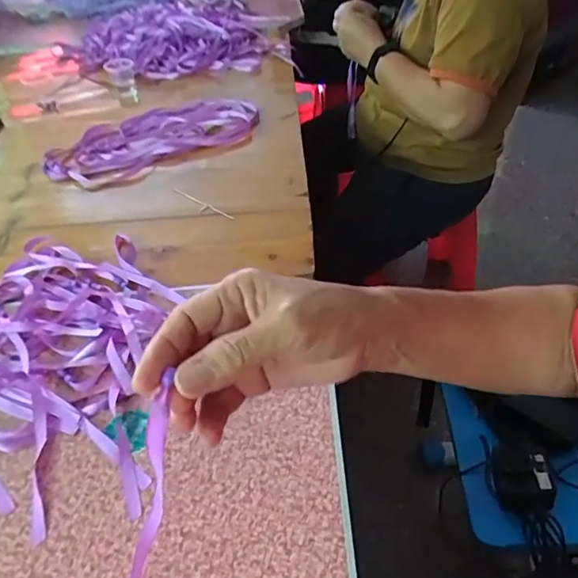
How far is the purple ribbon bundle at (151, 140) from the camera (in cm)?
83.0
